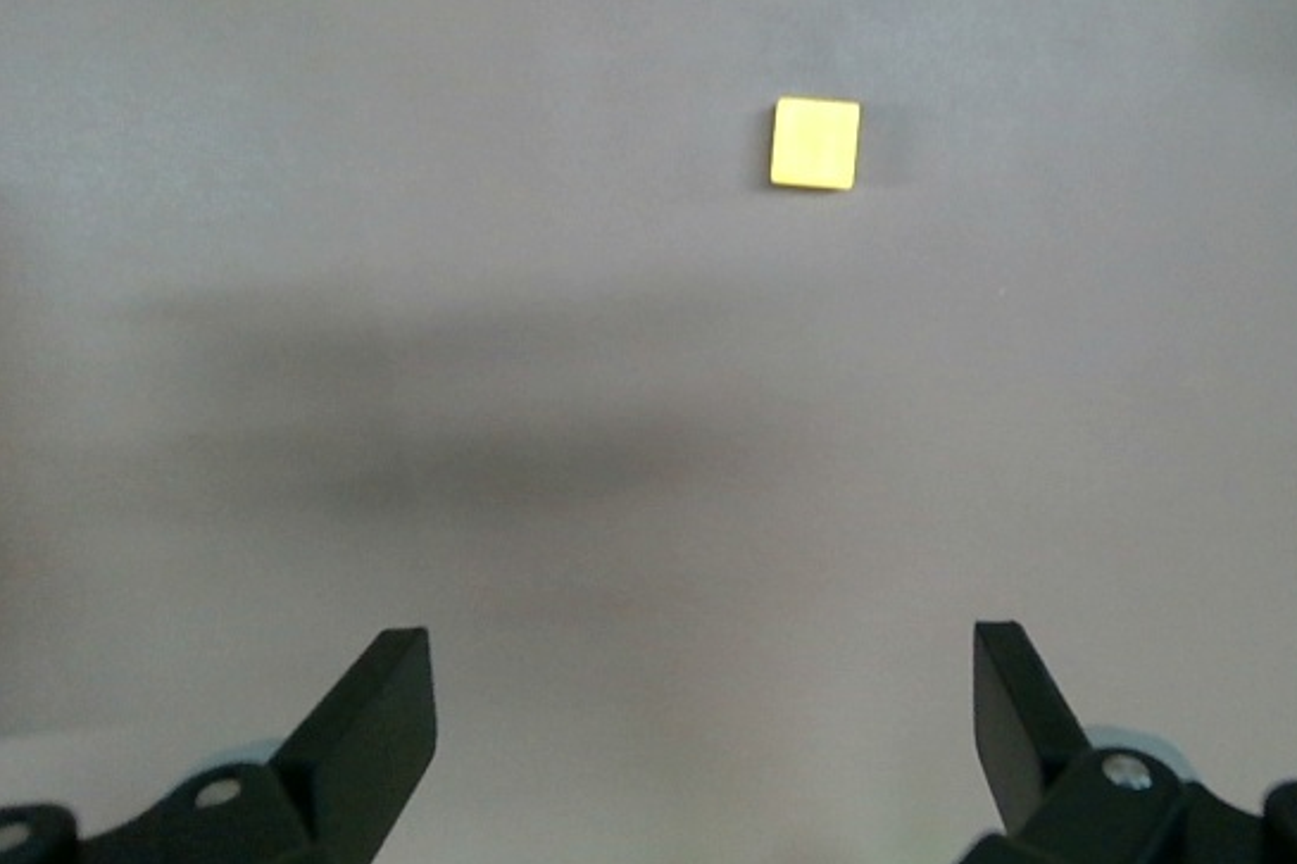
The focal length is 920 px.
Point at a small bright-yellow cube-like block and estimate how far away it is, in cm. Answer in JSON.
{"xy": [815, 153], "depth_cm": 55.8}
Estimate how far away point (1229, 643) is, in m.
0.64
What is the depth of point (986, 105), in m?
0.59
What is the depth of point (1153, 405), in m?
0.62
